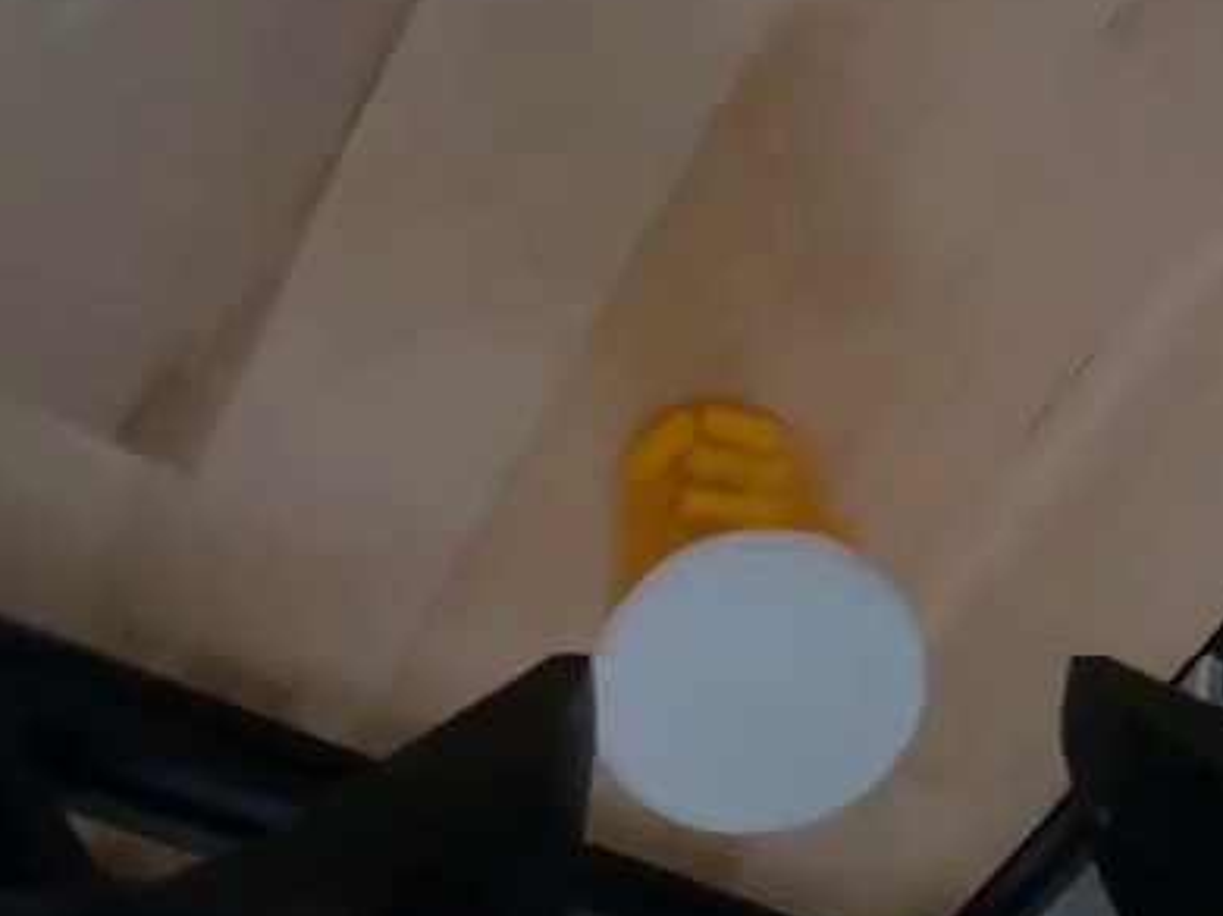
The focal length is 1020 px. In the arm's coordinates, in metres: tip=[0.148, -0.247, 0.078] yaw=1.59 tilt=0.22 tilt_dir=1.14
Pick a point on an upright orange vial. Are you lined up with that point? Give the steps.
Upright orange vial: pixel (744, 650)
Going straight down, the gripper lands at: (795, 604)
Offset right in the image ≈ -0.007 m
Offset up in the image ≈ -0.007 m
Image right, in the arm's axes = (cos(yaw), sin(yaw)) = (cos(1.59), sin(1.59)) = (-0.019, 1.000)
Image up, in the arm's axes = (-sin(yaw), cos(yaw)) = (-1.000, -0.019)
Move = offset right · image right + offset up · image up = -0.007 · (-0.019, 1.000) + (-0.007) · (-1.000, -0.019) = (0.007, -0.007) m
New position = tip + move = (0.148, -0.247) + (0.007, -0.007) = (0.155, -0.254) m
Distance to move = √(0.007² + (-0.007)²) = 0.010 m
Lined up (within 0.02 m)? 0.010 < 0.02, so yes
